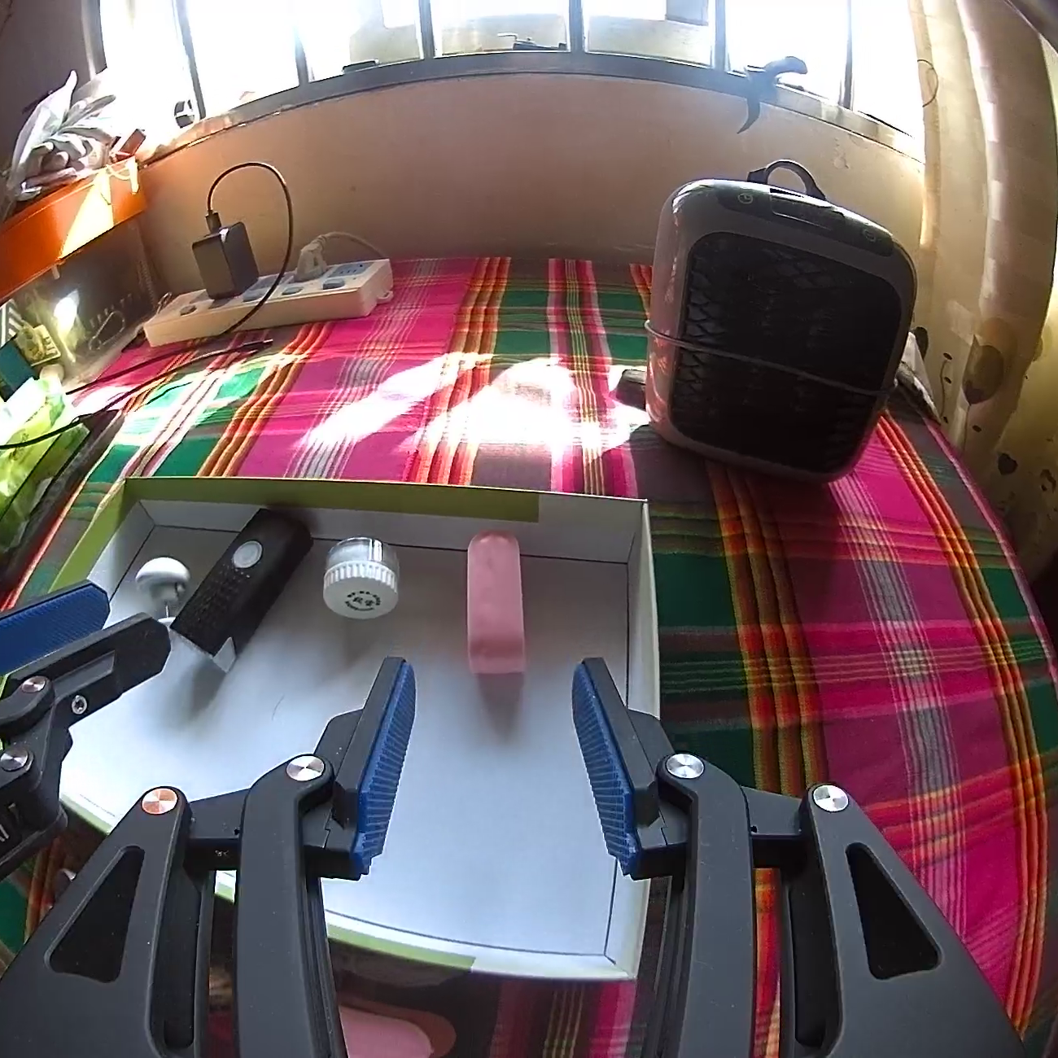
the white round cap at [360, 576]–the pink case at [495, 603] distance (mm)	45
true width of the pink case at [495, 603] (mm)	18
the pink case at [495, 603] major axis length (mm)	48
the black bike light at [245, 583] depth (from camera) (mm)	168
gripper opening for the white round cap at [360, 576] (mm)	26
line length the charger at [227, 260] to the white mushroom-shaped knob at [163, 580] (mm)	328
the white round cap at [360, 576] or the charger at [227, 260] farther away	charger
